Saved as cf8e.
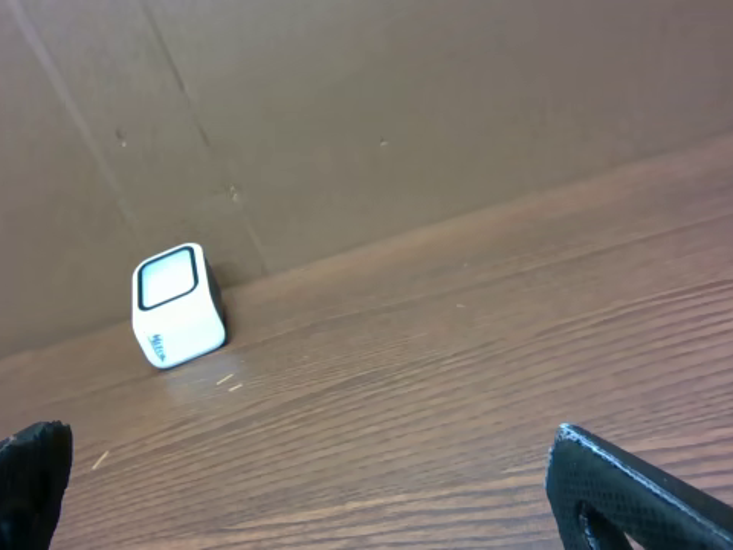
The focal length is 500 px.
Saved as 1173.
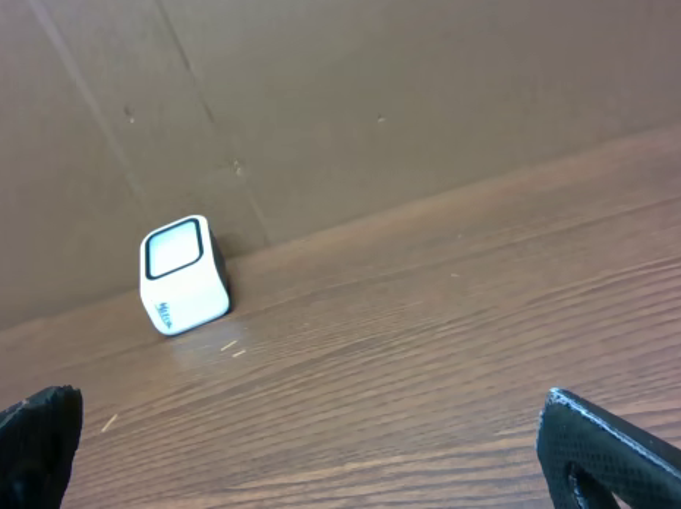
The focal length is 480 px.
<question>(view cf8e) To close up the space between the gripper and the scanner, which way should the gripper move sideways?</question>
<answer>left</answer>
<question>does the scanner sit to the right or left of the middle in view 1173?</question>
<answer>left</answer>
